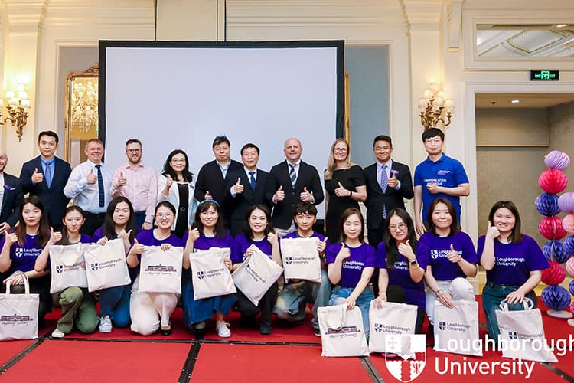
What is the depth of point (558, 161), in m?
3.645
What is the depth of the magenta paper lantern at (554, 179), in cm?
367.2
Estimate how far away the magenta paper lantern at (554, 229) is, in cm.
371.9
